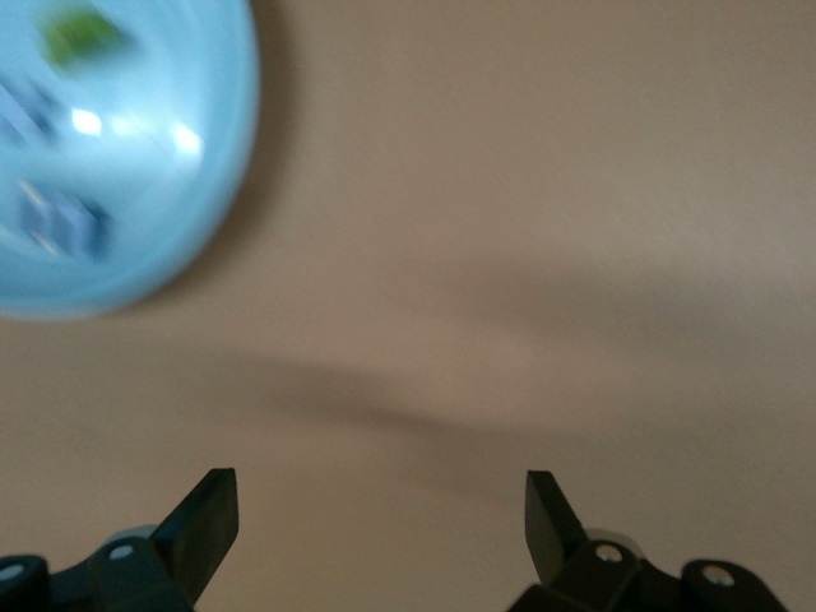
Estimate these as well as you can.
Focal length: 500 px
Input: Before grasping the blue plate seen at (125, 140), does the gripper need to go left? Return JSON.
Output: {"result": true}
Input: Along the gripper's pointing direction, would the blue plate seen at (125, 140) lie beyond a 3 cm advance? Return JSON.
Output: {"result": true}
